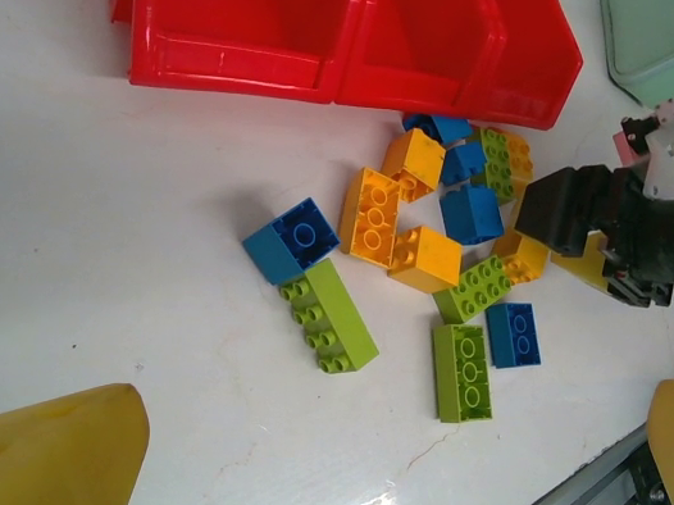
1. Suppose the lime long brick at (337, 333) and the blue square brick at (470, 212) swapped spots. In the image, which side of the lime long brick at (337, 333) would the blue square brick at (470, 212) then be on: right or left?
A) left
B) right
A
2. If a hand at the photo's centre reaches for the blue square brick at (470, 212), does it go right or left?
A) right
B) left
A
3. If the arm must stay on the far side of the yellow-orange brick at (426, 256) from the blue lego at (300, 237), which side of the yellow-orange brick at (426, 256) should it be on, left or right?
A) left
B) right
B
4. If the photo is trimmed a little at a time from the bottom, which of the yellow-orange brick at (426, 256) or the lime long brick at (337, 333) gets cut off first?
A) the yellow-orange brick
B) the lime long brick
B
